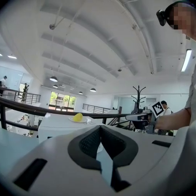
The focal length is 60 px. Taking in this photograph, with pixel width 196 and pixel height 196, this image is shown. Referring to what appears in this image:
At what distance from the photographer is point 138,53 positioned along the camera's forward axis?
1.866 metres

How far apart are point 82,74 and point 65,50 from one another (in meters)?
2.506

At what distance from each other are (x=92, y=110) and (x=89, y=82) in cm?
294.3

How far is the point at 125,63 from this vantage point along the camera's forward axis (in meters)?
2.608

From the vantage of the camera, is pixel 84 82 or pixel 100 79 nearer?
pixel 100 79

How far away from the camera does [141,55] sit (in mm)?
1905

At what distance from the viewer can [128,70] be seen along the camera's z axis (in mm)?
3096

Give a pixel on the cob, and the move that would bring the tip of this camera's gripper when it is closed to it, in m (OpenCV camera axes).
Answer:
(77, 117), offset (-0.159, 0.086, 0.284)

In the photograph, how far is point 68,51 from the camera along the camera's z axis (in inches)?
98.29

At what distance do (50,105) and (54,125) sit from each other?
7.417 metres

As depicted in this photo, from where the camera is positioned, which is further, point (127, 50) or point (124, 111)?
point (124, 111)

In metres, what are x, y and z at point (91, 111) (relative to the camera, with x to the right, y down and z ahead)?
(-0.718, 1.413, 6.093)

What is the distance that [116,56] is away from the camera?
2.491m

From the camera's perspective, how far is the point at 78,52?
246.5 cm

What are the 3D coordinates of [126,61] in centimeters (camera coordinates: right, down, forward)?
(154.9, -196.3, 263.0)

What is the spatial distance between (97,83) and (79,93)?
90.51 inches

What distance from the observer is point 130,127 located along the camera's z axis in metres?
1.841

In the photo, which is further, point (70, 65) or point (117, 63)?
point (70, 65)
